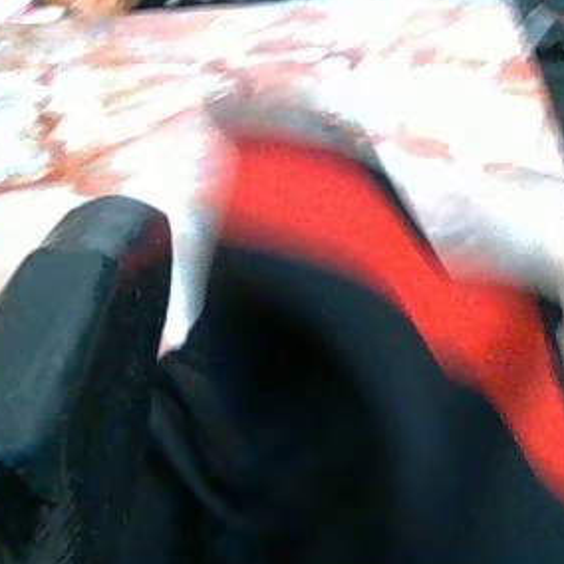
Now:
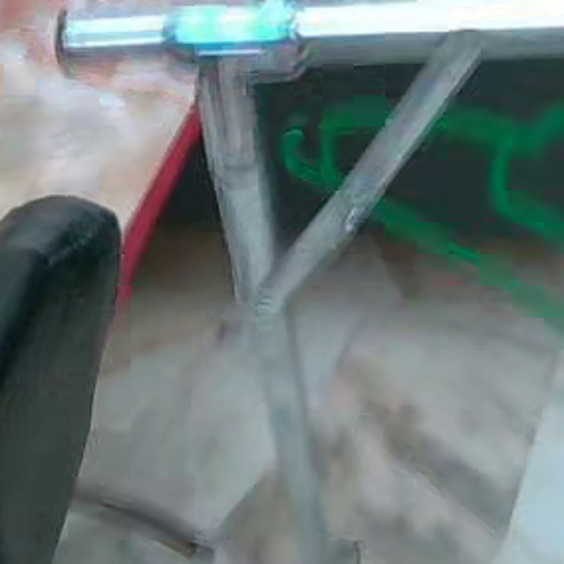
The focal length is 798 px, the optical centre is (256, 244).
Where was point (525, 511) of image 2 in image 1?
out of view
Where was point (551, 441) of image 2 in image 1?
out of view
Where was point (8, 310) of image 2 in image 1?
on the gripper
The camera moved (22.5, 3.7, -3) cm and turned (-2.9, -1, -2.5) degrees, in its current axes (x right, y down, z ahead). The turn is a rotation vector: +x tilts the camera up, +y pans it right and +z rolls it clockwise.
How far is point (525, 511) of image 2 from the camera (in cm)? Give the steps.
Match in image 1: out of view, so can't triangulate
Depth ≈ 102.9 cm
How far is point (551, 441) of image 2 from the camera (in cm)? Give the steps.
Match in image 1: out of view, so can't triangulate
Depth ≈ 111.4 cm
